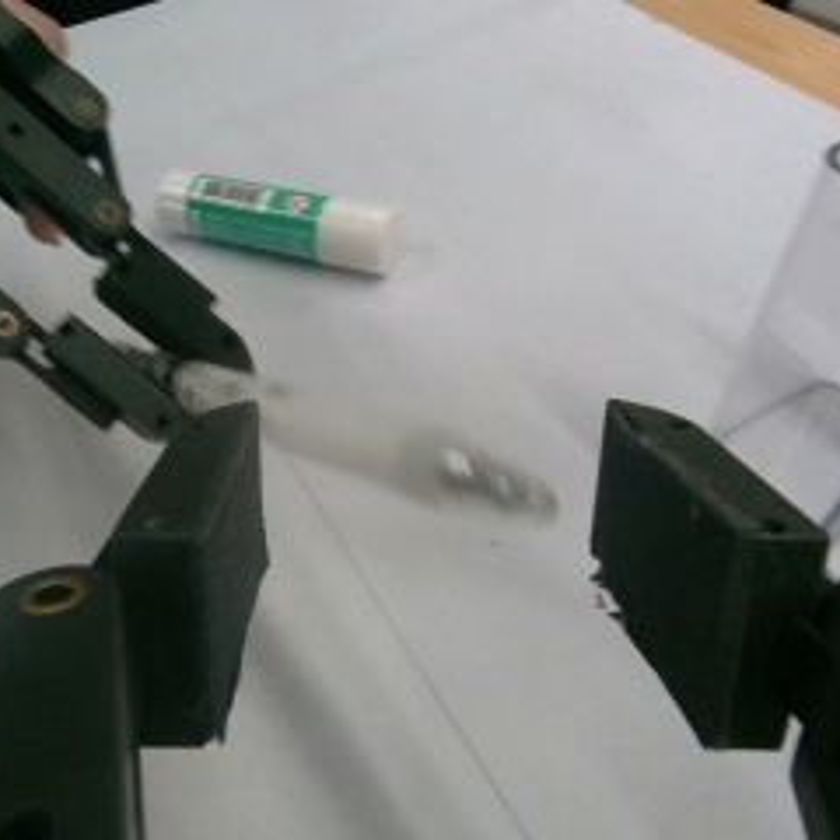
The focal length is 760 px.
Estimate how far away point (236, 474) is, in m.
0.084
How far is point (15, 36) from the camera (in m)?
0.153
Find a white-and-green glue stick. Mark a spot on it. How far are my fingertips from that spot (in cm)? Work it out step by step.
Where the fingertips would meet: at (422, 463), depth ≈ 11.2 cm
White-and-green glue stick: at (278, 218), depth ≈ 28.3 cm
Forward = object depth - fingertip depth = 28.3 - 11.2 = 17.1 cm
Right of the fingertips ≈ -4.0 cm
Down from the fingertips ≈ -8.1 cm
Straight-line distance = sqrt(forward^2 + right^2 + down^2) = sqrt(17.1^2 + (-4.0)^2 + (-8.1)^2) = 19.3 cm
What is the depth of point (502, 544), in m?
0.215
